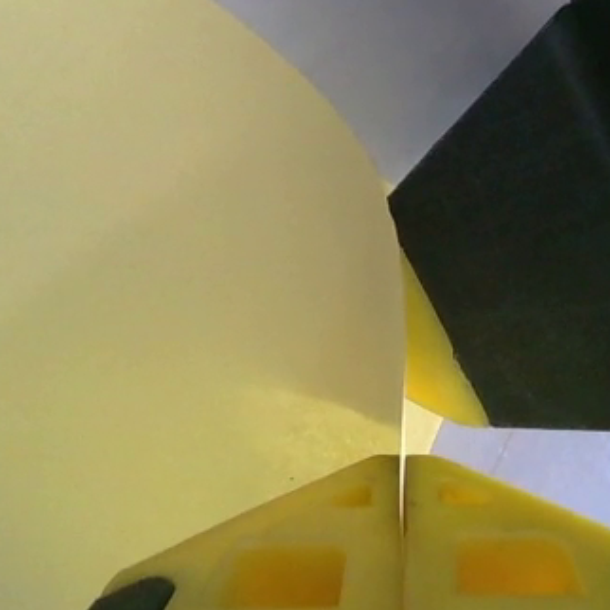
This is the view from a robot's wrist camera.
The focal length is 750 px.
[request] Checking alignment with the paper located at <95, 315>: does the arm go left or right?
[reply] Looks like left.
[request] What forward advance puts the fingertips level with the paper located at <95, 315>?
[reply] That'd be 32 mm.
